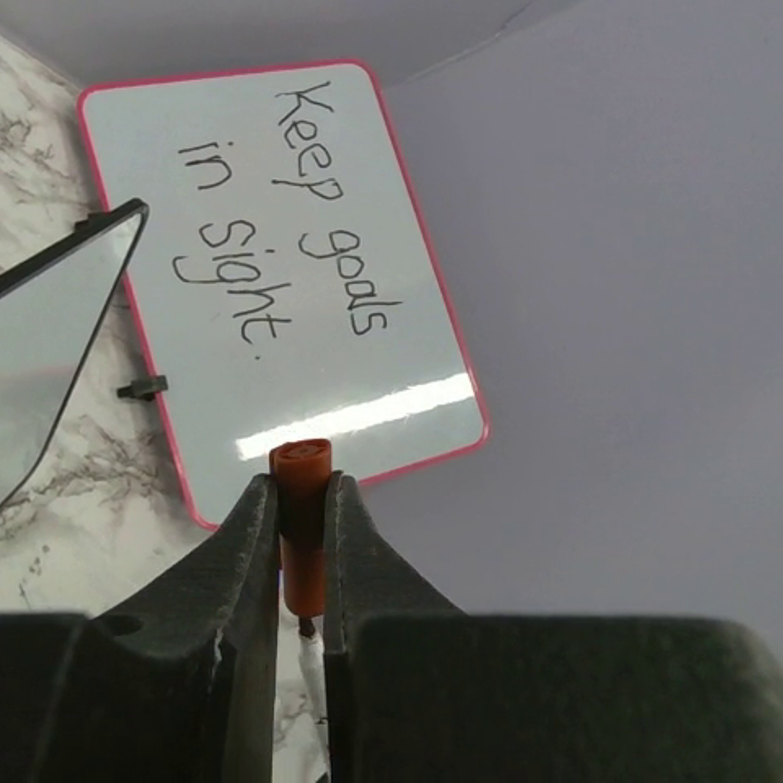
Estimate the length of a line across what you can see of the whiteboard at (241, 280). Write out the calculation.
True size ≈ 29.0 cm
Edge pixels: (134, 311), (423, 229)
Size in the image = √((423 − 134)² + (311 − 229)²) = 300 px
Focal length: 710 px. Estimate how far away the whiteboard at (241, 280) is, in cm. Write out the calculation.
Depth = focal length × true size ÷ size in the image = 710 × 29.0 ÷ 300 = 68.6 cm
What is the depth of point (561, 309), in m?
0.762
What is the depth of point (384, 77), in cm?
80.5
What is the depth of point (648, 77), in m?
0.743
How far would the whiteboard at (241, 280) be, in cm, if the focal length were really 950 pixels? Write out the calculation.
Depth = focal length × true size ÷ size in the image = 950 × 29.0 ÷ 300 = 91.8 cm
